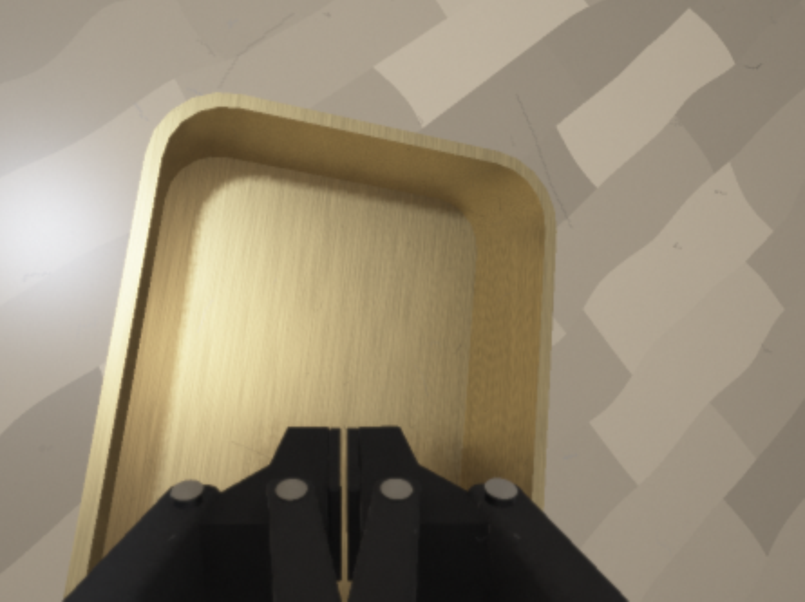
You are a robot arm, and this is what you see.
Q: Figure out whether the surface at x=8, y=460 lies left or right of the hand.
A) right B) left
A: B
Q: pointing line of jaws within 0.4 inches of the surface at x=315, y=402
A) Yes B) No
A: B
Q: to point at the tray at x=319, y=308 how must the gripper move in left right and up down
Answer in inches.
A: Left: 0.3 inches / up: 0.2 inches.
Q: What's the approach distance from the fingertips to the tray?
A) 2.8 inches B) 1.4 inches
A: A
